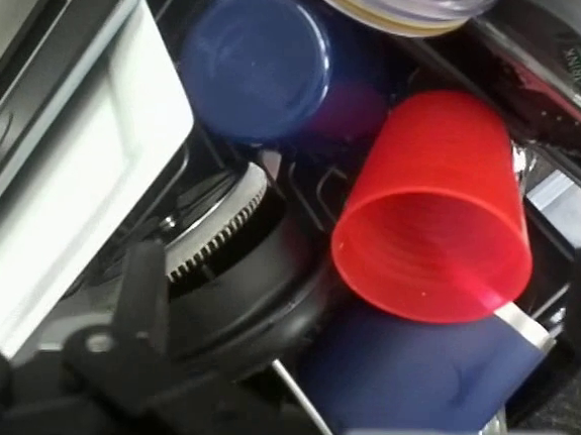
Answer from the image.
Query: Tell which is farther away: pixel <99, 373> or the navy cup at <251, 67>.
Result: The navy cup at <251, 67>.
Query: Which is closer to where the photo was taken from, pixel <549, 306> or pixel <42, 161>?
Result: Pixel <42, 161>.
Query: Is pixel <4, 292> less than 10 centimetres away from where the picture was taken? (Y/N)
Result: N.
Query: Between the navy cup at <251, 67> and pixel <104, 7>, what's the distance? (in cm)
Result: 6.5 centimetres.
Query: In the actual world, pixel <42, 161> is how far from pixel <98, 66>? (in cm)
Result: 5.1 centimetres.
